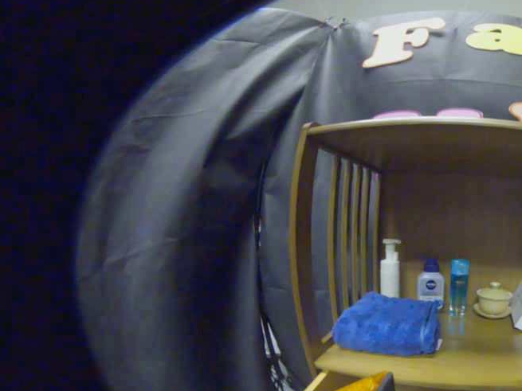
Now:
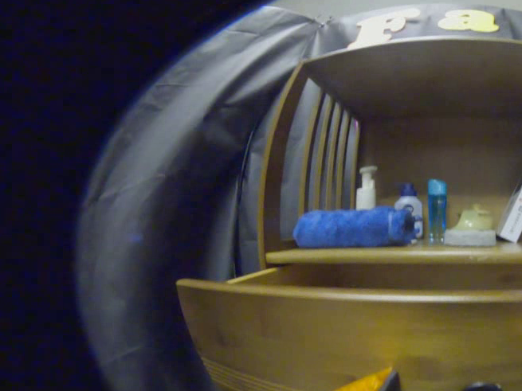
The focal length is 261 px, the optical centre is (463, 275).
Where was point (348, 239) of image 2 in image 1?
[385, 349]
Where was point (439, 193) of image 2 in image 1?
[462, 273]
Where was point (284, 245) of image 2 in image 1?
[325, 346]
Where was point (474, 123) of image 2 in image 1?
[501, 183]
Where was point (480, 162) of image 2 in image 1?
[504, 229]
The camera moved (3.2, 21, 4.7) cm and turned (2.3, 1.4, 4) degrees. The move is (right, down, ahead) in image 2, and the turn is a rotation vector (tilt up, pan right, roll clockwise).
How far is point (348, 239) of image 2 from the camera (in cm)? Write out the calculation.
In image 1: (385, 349)
Lens distortion: too large to triangulate
Depth by eye ≈ 32.0 cm
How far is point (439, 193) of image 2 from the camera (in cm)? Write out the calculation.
In image 1: (462, 273)
Lens distortion: too large to triangulate
Depth by eye ≈ 50.8 cm
